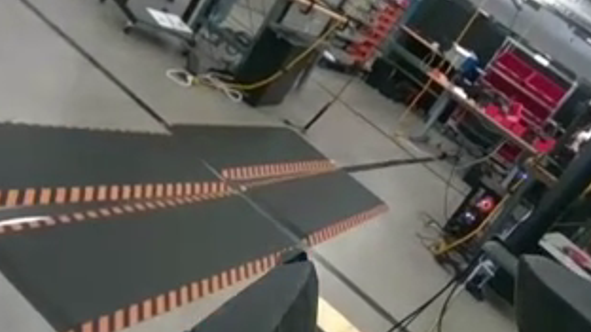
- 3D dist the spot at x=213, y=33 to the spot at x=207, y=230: 2.36 m
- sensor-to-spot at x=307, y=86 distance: 5.58 m
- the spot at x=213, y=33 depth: 4.58 m
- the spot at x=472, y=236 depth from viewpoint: 4.15 m
